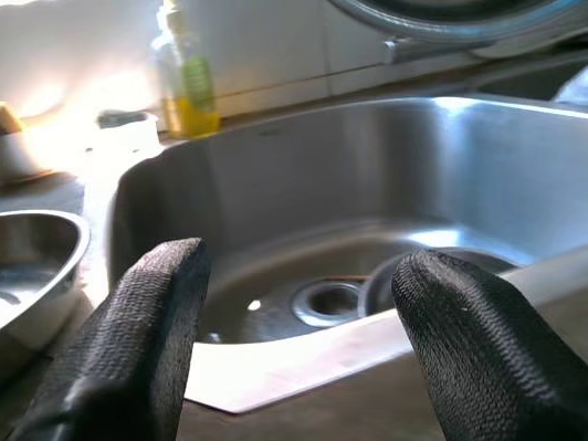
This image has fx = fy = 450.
**Which object lies further away from the lens, the spot at (503, 407) or the spot at (565, 160)?**
spot at (565, 160)

**In the actual world, the spot at (334, 218) is how far from the spot at (111, 241) (cm)? Leave out the unit.**
39.8

**Looking at this photo, what's the depth of the spot at (64, 54) (cm)? Leave out the unit.**
55.0

**Using depth, how far is the spot at (345, 230) from the spot at (480, 224) (cm)? Leave out the unit.**
18.1

